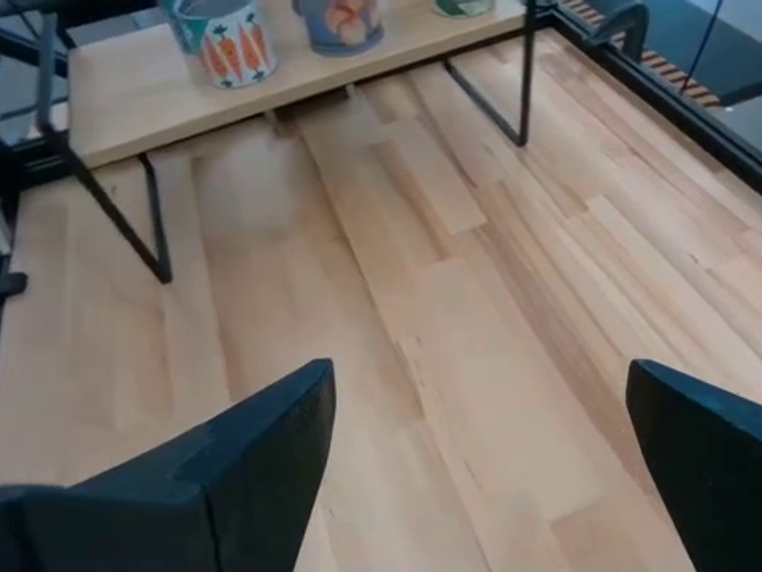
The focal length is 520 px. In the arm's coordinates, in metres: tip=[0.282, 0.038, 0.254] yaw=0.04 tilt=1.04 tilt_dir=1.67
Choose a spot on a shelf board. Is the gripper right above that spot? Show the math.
Shelf board: at (143, 108)
Spot straight below the gripper: below the picture
Error right in the picture ≈ -0.268 m
Error up in the picture ≈ 0.323 m
Picture right, in the arm's axes = (cos(yaw), sin(yaw)) = (cos(0.04), sin(0.04)) = (0.999, 0.040)
Picture up, in the arm's axes = (-sin(yaw), cos(yaw)) = (-0.040, 0.999)
Move = error right · picture right + error up · picture up = -0.268 · (0.999, 0.040) + 0.323 · (-0.040, 0.999) = (-0.281, 0.312) m
Goal = tip + move = (0.282, 0.038) + (-0.281, 0.312) = (0.001, 0.350) m
Distance to move = √((-0.281)² + 0.312²) = 0.420 m
Lined up (within 0.02 m)? 0.420 ≥ 0.02, so no
